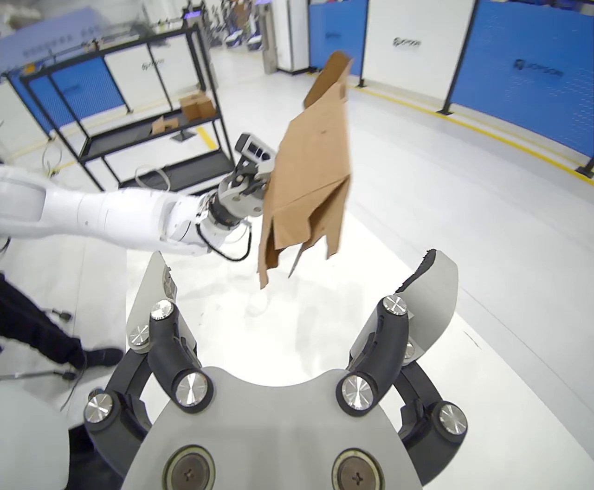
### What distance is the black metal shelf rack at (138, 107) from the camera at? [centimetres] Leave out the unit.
327.5

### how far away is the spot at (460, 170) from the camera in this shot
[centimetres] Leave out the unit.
162.3

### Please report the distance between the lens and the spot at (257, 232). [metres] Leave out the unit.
0.599

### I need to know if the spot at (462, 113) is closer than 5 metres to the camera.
Yes.

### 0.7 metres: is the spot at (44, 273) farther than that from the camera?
Yes.

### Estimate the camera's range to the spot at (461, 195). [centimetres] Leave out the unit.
145.2

